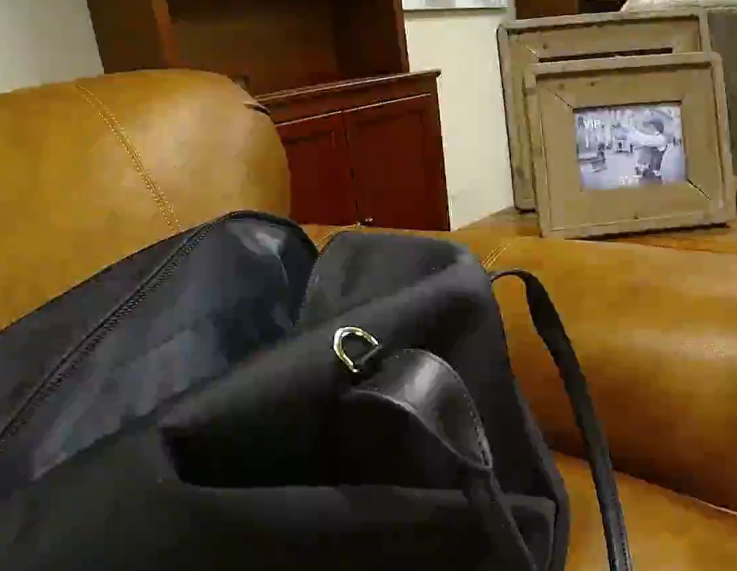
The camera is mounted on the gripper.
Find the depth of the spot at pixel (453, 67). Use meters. 2.965 m
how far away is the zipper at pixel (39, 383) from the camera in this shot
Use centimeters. 29.3 cm
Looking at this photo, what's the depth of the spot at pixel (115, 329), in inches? 13.1 in
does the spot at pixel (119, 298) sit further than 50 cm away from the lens no
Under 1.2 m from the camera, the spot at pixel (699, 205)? yes
